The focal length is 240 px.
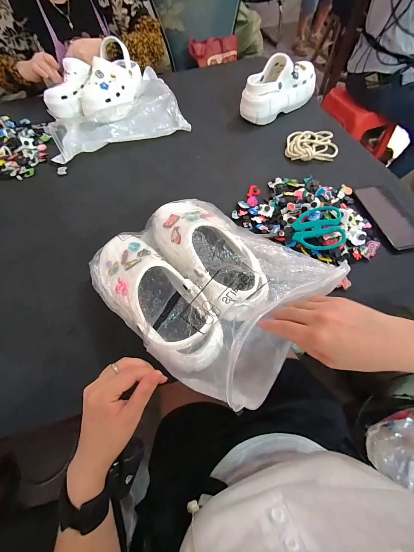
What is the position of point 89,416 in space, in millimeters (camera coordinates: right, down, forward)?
(-128, 152, 264)

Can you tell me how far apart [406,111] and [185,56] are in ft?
3.641

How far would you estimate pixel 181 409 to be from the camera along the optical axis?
1.676 ft

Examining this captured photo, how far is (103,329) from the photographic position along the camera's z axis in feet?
1.271

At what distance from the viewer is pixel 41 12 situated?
2.474 ft

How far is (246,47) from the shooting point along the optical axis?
212.1 centimetres

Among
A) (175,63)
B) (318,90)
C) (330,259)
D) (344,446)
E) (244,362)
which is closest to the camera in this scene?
(244,362)

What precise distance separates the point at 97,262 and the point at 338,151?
60.4cm

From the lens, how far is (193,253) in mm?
349

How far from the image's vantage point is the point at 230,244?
1.128 ft

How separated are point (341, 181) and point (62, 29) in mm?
1002

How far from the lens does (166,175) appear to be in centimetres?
59.6

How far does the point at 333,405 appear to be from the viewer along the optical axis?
551 millimetres

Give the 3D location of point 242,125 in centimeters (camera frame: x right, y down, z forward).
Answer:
(10.0, -42.6, 68.7)

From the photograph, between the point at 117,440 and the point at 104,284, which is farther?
the point at 104,284

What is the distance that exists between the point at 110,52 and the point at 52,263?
2.260 ft

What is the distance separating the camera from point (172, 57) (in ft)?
4.042

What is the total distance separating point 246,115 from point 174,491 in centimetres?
87.1

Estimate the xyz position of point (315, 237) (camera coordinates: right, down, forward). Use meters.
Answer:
(0.198, -0.070, 0.443)

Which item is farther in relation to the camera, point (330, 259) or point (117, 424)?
point (330, 259)

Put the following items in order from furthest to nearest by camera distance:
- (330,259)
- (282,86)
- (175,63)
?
(175,63) > (282,86) > (330,259)

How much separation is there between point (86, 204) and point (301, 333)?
0.524 m

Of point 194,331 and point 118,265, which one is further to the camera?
point 118,265
